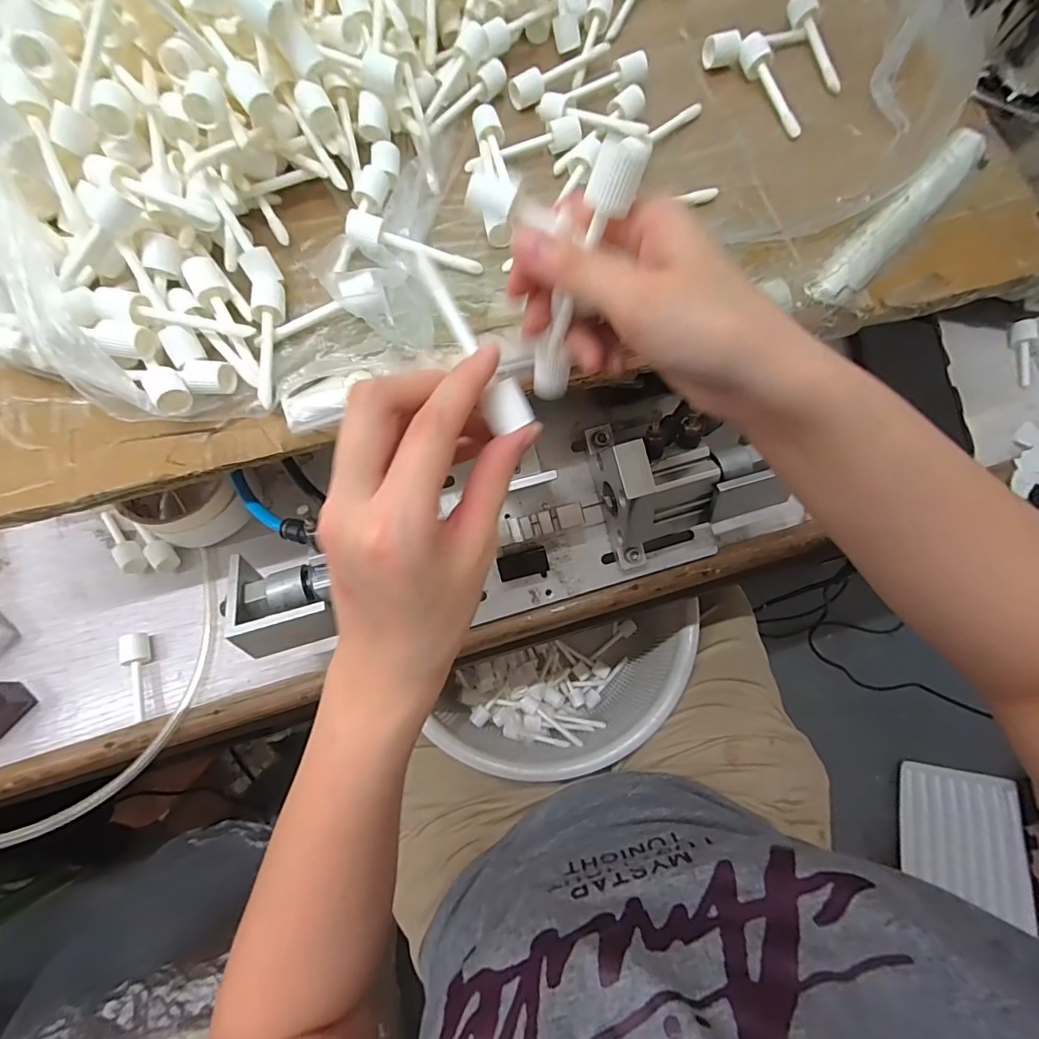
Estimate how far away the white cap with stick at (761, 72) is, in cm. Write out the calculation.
Endpoints: (752, 32), (792, 139)
True size ~ 8.2 cm
Size in the image = sqrt((792 - 752)**2 + (139 - 32)**2) = 114 px
Focal length ~ 490 px
Distance = focal length * true size / size in the image = 490 * 8.2 / 114 = 35.2 cm
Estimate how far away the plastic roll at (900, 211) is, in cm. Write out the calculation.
Endpoints: (814, 302), (982, 134)
True size ~ 15.0 cm
Size in the image = sqrt((982 - 814)**2 + (302 - 134)**2) = 238 px
Distance = focal length * true size / size in the image = 490 * 15.0 / 238 = 30.9 cm
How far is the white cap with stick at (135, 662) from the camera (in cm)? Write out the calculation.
Endpoints: (136, 632), (136, 721)
True size ~ 6.7 cm
Size in the image = 721 - 632 = 89 px
Distance = focal length * true size / size in the image = 490 * 6.7 / 89 = 36.9 cm
